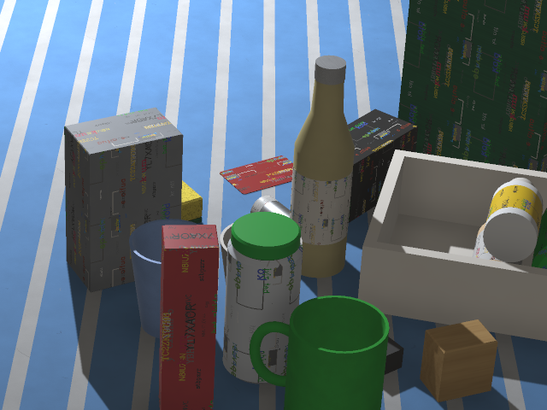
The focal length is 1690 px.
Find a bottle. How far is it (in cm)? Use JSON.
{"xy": [514, 220], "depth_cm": 163.2}
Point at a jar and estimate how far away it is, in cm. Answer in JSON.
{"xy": [261, 290], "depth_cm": 151.0}
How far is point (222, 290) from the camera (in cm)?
169.9
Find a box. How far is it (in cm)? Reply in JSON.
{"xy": [118, 190], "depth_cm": 163.9}
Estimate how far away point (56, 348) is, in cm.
160.2
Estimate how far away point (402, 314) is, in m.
1.67
